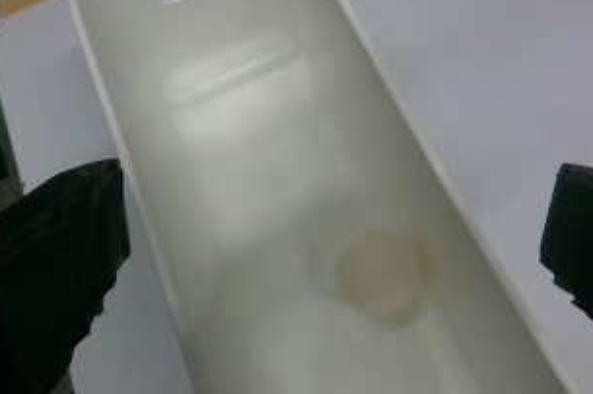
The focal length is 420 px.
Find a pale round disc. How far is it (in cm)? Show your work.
Pixel: (380, 270)
Edges: (363, 233), (396, 314)
Size in pixels = √((396 - 363)² + (314 - 233)²) = 87 px
Physical size ≈ 4.3 cm
Distance = focal length × physical size / size in pixels = 420 × 4.3 / 87 = 20.8 cm
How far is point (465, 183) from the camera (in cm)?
22.5
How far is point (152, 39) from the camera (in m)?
0.227
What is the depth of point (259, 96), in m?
0.252
